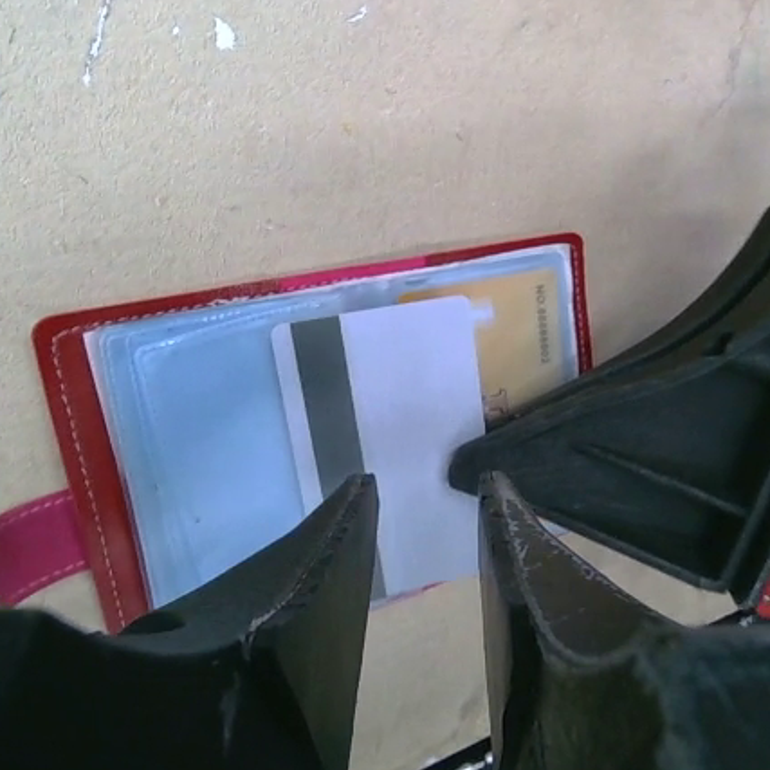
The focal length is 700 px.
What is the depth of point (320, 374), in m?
0.187
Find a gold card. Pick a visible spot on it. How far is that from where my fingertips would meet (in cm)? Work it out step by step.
Where the fingertips would meet: pixel (426, 488), depth ≈ 14.8 cm
Gold card: pixel (518, 309), depth ≈ 21.8 cm
Ahead = object depth − fingertip depth = 21.8 − 14.8 = 7.0 cm
Right of the fingertips ≈ 2.5 cm
Down from the fingertips ≈ -4.4 cm
Straight-line distance = √(ahead² + right² + down²) = √(7.0² + 2.5² + (-4.4)²) = 8.6 cm
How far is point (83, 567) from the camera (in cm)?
17.0
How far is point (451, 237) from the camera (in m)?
0.211
